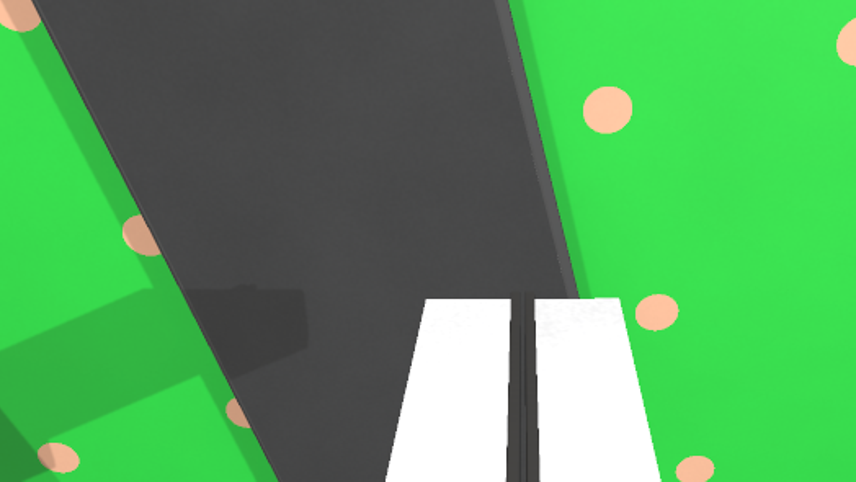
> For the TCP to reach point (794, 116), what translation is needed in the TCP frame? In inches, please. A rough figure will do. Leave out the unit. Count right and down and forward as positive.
2, -1, 2
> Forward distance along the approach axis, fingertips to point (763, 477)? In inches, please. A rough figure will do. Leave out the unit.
2
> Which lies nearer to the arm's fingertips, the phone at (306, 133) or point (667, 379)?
phone at (306, 133)
